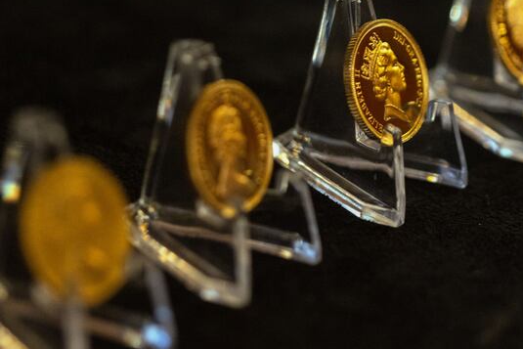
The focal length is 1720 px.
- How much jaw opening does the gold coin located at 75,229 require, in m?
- 0.022 metres
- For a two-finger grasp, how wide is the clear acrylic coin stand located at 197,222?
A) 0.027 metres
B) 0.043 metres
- A
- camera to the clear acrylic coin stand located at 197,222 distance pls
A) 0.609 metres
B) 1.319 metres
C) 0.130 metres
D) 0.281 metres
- D
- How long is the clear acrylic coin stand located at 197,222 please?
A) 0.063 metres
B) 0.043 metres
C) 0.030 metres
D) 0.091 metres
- B
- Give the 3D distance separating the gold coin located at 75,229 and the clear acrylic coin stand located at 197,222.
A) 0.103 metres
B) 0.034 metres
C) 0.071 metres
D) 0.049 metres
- B
